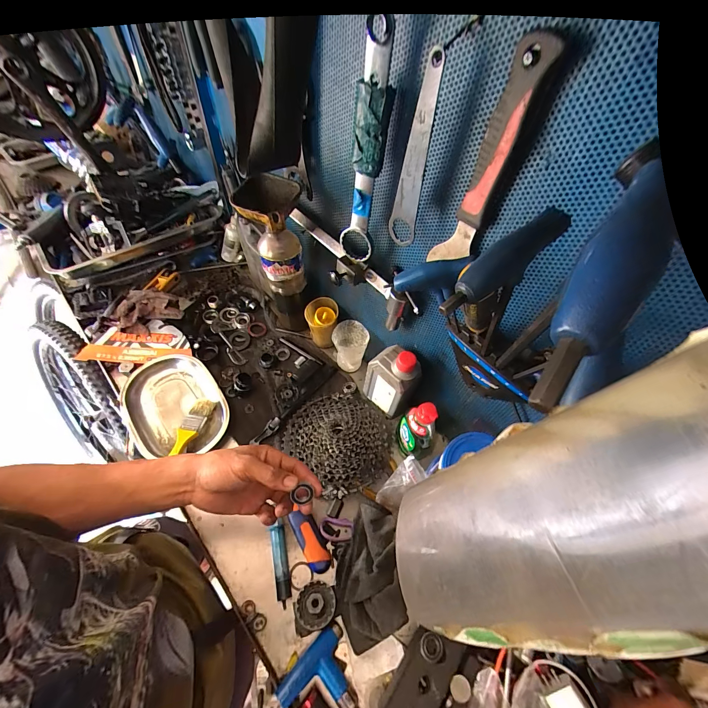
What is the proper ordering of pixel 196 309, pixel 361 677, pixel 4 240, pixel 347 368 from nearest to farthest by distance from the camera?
pixel 361 677
pixel 347 368
pixel 196 309
pixel 4 240

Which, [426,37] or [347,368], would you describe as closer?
[426,37]

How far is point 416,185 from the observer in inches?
13.40

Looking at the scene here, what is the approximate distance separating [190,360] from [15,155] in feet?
3.533

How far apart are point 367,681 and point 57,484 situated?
445mm

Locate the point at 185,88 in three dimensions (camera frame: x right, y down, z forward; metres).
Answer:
(-0.323, -0.510, 0.616)

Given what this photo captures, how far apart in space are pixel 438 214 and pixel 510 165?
0.349 ft

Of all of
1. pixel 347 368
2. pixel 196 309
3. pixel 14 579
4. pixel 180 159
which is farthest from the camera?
pixel 180 159

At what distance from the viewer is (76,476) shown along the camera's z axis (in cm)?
34.8

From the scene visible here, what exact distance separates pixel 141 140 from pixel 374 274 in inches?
35.57

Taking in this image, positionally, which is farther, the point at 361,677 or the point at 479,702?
the point at 361,677

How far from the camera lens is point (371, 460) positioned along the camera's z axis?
55.2cm

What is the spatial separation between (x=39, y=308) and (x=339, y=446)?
3.975ft

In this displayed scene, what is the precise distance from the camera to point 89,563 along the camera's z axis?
29.3 centimetres

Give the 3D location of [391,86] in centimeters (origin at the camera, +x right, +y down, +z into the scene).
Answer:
(3.8, -26.9, 32.3)

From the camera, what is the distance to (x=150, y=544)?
451mm

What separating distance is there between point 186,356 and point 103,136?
93.5 cm

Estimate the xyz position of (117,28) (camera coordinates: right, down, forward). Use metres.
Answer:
(-0.598, -0.824, 0.810)

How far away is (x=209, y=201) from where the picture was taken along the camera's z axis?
0.802m

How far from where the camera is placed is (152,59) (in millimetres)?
697

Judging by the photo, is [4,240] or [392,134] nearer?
[392,134]

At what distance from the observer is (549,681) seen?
39.0 centimetres

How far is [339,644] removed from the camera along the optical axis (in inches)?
16.95
